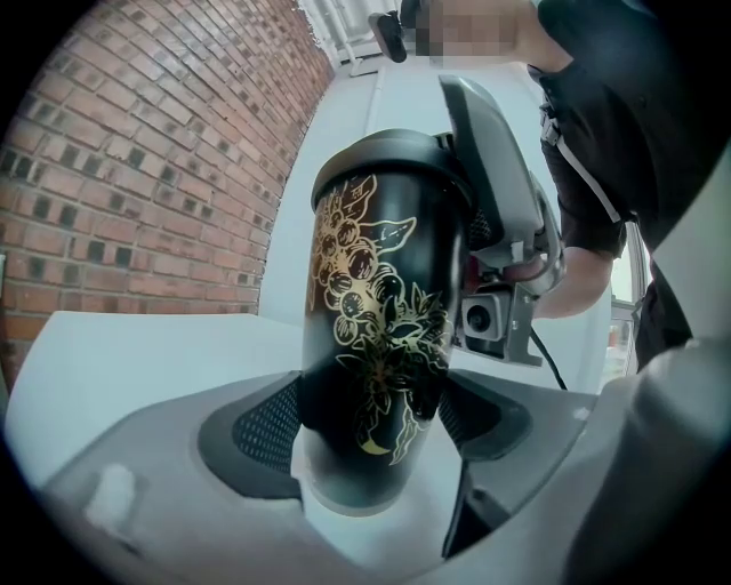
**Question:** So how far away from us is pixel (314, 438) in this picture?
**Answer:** About 9.0 cm.

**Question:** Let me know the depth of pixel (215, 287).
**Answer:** About 47.2 cm.

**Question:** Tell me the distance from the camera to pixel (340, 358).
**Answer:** About 8.0 cm.

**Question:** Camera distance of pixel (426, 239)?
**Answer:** About 7.6 cm.

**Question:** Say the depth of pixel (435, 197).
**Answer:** About 7.5 cm.

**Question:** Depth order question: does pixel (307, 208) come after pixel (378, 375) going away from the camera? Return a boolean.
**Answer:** True

